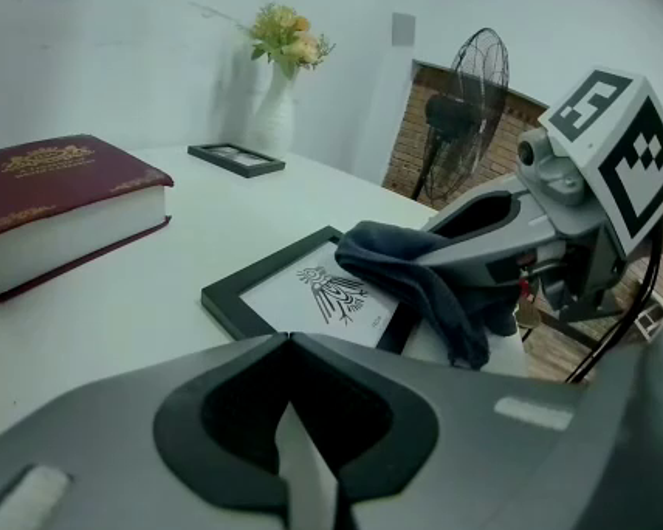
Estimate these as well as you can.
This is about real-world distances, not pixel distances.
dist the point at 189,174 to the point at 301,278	24.0 cm
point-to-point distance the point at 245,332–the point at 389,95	177.6 cm
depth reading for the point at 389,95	135.9 cm
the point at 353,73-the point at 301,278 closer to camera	The point at 301,278
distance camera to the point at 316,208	30.6 cm
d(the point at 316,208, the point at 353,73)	104.7 cm
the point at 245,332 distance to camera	11.6 cm
